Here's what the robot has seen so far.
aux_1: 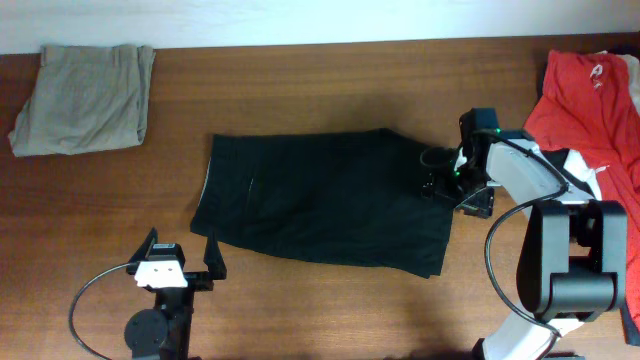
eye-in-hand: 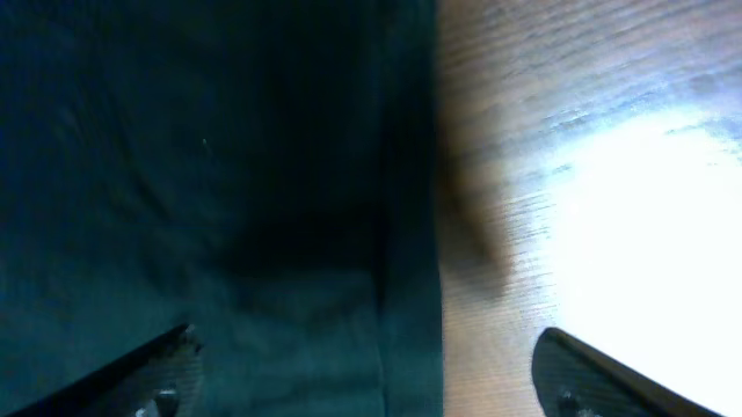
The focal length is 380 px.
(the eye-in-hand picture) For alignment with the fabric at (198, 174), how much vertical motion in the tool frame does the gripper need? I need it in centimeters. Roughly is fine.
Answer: 4 up
